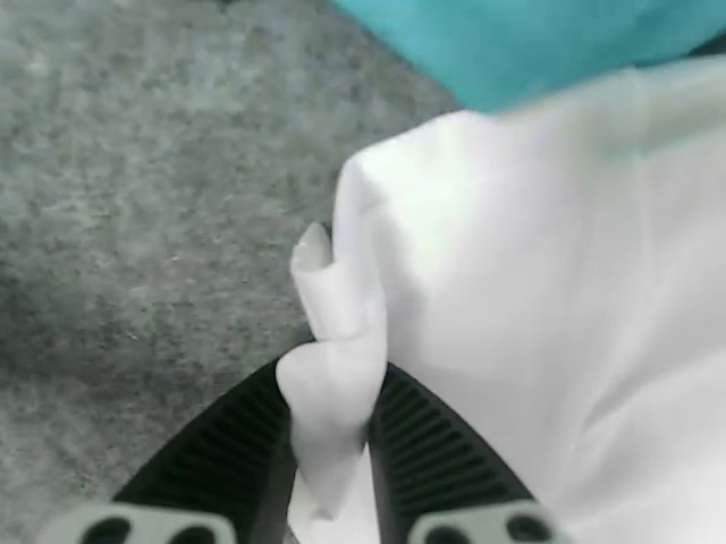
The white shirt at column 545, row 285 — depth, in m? 0.103 m
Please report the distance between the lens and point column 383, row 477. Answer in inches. 3.5 in
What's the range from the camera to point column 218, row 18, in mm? 83 mm
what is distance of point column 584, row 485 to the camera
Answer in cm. 12.5 cm
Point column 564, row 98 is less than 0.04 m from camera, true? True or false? False
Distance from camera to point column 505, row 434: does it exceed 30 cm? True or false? False
